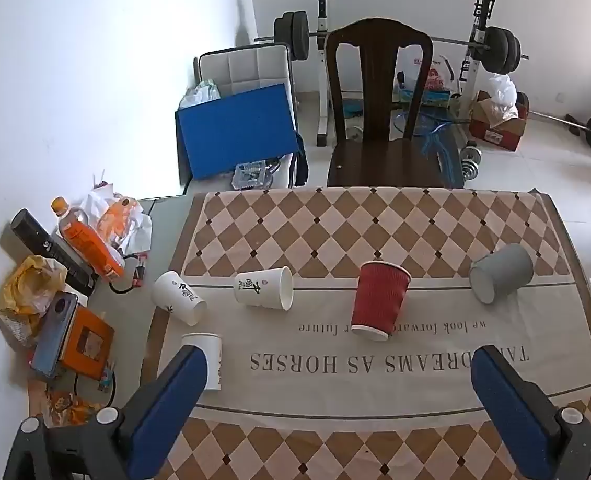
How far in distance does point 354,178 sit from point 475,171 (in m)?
0.916

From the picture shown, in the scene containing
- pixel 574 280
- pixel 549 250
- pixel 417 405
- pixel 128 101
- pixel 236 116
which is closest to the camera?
pixel 417 405

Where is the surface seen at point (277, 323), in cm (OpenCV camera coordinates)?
(-3.3, 14.5, 55.0)

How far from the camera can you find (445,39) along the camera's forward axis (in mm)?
1542

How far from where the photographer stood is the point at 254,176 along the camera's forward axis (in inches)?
47.36

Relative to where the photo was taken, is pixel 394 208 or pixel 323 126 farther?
pixel 323 126

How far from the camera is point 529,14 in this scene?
1.433 meters

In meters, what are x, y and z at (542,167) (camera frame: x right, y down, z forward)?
(1.716, -0.544, 1.729)

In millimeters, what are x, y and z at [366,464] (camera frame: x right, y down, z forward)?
(96, 335, 385)

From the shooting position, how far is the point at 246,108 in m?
1.183

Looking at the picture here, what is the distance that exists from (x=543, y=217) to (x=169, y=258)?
884 mm

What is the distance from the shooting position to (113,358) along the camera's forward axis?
0.540m

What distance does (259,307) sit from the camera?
1.875ft

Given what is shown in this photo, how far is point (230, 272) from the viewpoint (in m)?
0.627

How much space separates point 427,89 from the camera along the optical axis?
1782 millimetres

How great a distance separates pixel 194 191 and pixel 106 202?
0.554 m

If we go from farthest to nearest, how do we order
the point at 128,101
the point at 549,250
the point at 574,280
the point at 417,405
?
1. the point at 128,101
2. the point at 549,250
3. the point at 574,280
4. the point at 417,405

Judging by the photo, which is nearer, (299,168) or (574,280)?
(574,280)

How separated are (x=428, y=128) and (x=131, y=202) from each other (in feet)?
5.539

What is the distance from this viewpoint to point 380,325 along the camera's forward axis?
46.7 cm

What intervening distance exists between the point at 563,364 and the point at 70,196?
111.8 centimetres

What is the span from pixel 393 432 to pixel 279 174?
3.346 ft

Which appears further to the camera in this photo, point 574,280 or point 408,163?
point 408,163
